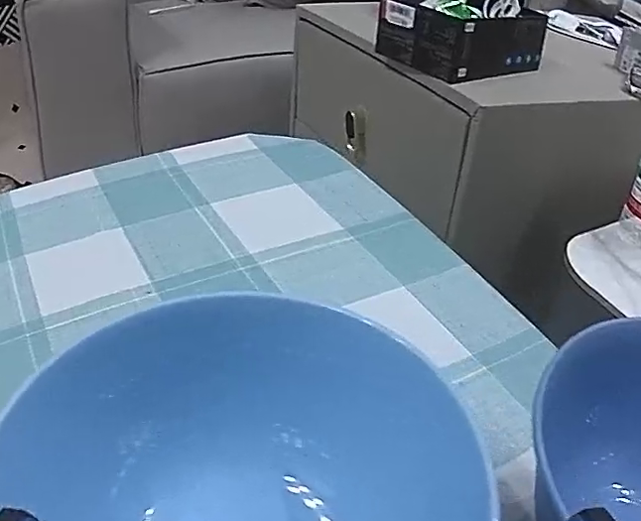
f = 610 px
Prompt: I'm trying to figure out how much farther back the spot at [187, 139] is than the spot at [19, 307]. Any idea? No need to be exact.
Response: 75 cm

Prompt: what depth is the spot at [277, 64] at
No need to be exact.
Response: 110 cm

Prompt: Judging from the image, how far is the spot at [19, 307] from the spot at [277, 64]? No need to be exact.
Response: 84 cm

Prompt: Does the gap between the lens and the spot at [194, 478] exceed 20 cm?
Response: Yes

Prompt: So how far away from us is the spot at [218, 30] in this picture? No need to be exact.
Response: 121 cm

Prompt: How far is the spot at [73, 455] from where the picture was taken? No need to be exact.
Response: 21 cm

Prompt: Check whether the distance from the camera to the spot at [110, 30] exceeds 60 cm.
Response: Yes

